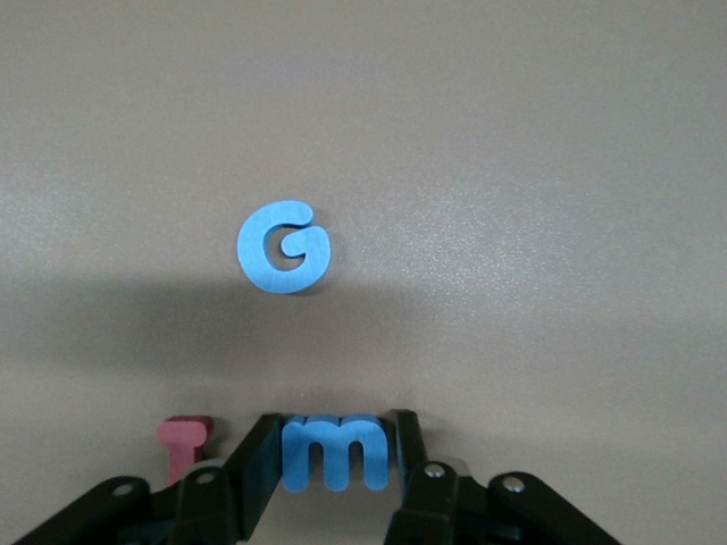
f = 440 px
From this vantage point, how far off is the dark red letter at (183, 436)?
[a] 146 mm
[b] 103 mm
a
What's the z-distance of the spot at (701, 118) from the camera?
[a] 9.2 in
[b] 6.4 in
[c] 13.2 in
b
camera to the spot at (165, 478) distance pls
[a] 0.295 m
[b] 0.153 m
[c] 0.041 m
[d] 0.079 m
b
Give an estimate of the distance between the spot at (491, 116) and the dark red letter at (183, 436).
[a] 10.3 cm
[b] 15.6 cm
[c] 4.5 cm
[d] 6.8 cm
b
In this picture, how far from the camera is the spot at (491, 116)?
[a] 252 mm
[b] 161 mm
b
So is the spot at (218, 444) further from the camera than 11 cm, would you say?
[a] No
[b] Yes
b
